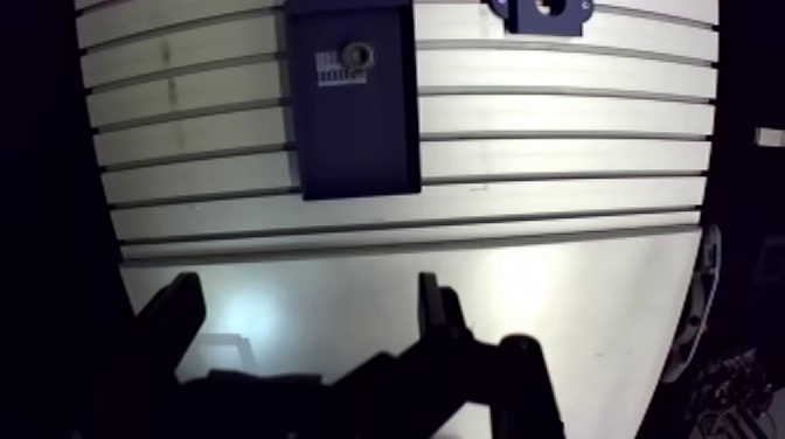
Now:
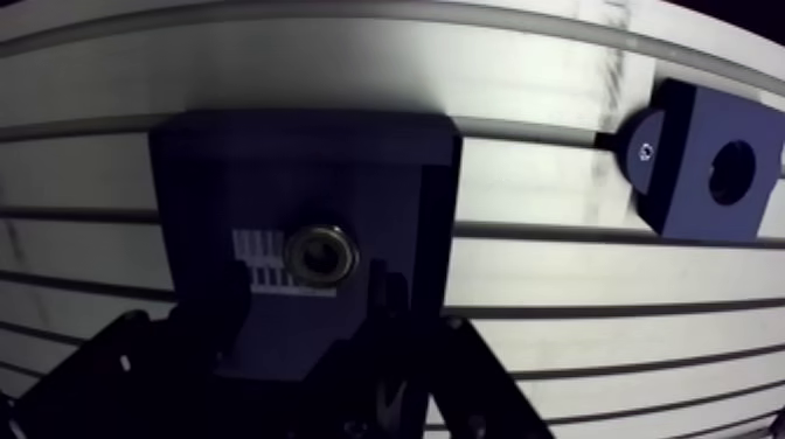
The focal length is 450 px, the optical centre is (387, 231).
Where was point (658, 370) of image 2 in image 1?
[564, 138]
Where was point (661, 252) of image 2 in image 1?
[531, 53]
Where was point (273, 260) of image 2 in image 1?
[335, 66]
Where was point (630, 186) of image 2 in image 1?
[501, 18]
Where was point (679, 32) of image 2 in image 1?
out of view
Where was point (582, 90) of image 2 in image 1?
out of view
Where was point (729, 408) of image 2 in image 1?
[643, 187]
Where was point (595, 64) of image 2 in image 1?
out of view
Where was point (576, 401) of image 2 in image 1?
[514, 158]
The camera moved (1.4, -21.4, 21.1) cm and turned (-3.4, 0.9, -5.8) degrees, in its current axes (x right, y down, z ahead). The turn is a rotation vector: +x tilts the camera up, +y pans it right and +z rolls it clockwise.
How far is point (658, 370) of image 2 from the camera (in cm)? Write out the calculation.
In image 1: (564, 138)
Lens distortion: too large to triangulate
Depth ≈ 26.6 cm
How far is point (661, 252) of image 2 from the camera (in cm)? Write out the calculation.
In image 1: (531, 53)
Lens distortion: too large to triangulate
Depth ≈ 22.1 cm
